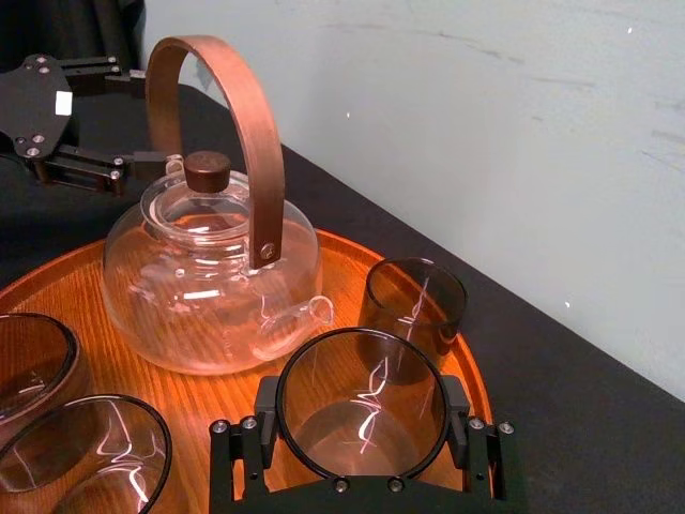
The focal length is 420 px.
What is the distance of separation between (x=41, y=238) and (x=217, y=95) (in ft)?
1.420

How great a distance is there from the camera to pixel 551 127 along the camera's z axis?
13.07 inches

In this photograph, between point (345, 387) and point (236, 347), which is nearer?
point (345, 387)

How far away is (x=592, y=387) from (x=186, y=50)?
34.7 cm

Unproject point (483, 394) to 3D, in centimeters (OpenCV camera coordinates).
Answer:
(9.0, 8.5, 27.3)

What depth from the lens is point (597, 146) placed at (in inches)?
12.28

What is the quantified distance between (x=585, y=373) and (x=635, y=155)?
0.165 meters

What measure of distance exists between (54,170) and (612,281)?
40.6 centimetres

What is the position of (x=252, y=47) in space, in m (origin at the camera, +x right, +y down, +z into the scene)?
(-0.130, -0.303, 0.587)

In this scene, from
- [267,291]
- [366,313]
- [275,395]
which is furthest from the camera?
[366,313]

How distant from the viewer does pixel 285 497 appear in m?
0.119

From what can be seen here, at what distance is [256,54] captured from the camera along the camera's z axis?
58.6 centimetres

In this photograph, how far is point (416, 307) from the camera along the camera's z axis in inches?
11.94

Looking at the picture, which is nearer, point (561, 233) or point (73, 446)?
point (73, 446)

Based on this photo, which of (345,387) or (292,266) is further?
(292,266)

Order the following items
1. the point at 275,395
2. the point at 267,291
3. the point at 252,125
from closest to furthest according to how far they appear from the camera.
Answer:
the point at 275,395 < the point at 252,125 < the point at 267,291

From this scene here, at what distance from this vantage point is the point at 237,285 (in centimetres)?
23.8

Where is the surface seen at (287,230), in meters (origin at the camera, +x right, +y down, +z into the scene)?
(-0.037, -0.021, 0.269)

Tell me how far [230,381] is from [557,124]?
1.012 ft

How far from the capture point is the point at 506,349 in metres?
0.333

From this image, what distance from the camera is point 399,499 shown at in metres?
0.119

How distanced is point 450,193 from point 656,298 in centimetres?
19.6

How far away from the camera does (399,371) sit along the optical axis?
0.621ft
